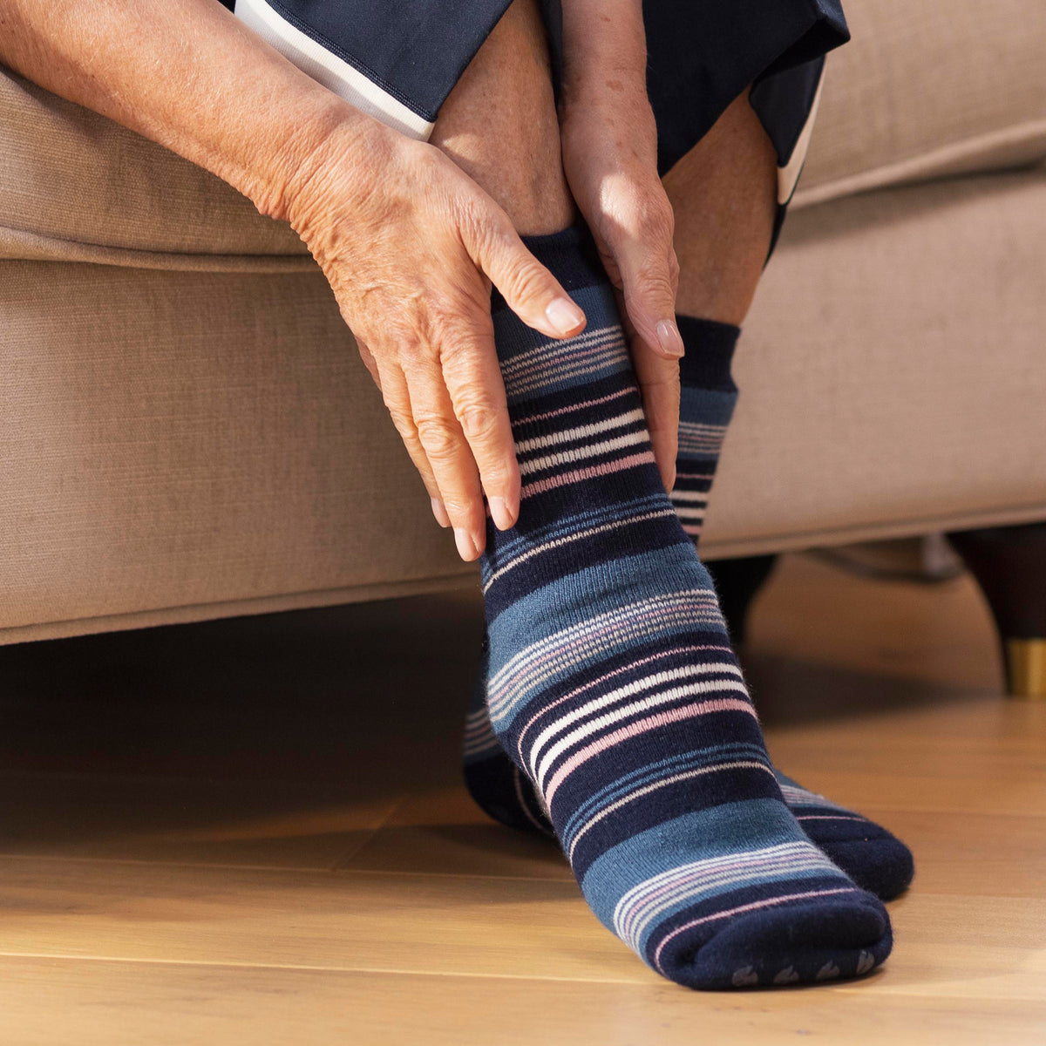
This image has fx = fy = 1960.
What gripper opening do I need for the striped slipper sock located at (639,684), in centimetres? 11.0 centimeters
